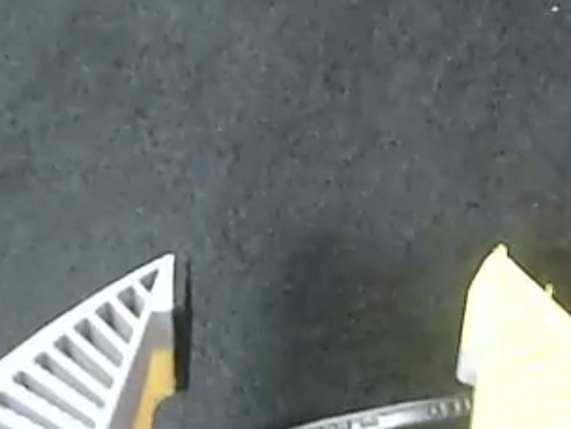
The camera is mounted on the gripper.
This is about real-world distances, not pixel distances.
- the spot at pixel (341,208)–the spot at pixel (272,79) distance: 26 millimetres
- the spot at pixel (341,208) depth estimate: 144 millimetres
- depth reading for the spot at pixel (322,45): 146 millimetres
